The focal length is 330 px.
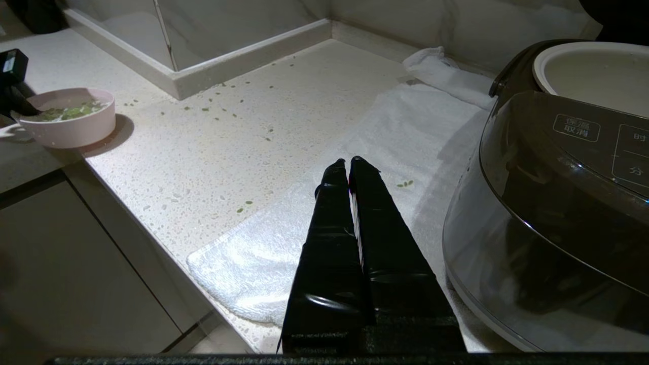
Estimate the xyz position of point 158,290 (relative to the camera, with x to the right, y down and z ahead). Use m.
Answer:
(-0.418, 0.262, 0.825)

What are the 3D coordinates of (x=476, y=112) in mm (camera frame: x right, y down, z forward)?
(250, -121, 542)

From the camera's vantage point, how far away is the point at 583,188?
171 millimetres

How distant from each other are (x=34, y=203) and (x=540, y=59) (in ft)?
2.356

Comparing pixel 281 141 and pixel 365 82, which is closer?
pixel 281 141

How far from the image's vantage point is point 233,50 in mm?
632

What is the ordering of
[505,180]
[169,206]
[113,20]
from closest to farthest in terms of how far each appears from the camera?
[505,180] → [169,206] → [113,20]

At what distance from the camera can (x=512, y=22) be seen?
1.809ft

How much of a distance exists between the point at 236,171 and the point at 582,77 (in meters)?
0.430

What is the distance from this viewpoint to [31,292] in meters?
0.581

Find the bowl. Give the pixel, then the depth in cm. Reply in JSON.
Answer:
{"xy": [70, 129], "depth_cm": 43.6}

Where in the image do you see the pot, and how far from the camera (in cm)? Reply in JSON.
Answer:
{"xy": [593, 76], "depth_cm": 36.0}

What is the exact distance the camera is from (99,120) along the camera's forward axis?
45.7 centimetres

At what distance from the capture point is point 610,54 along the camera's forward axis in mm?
347

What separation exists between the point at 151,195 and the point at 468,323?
39.0cm

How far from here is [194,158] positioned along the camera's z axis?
474mm

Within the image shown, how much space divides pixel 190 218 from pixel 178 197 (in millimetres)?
41

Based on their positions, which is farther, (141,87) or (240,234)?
(141,87)

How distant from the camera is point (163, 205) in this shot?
16.15 inches

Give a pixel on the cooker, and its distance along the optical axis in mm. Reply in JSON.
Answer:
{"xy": [547, 228], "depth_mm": 186}
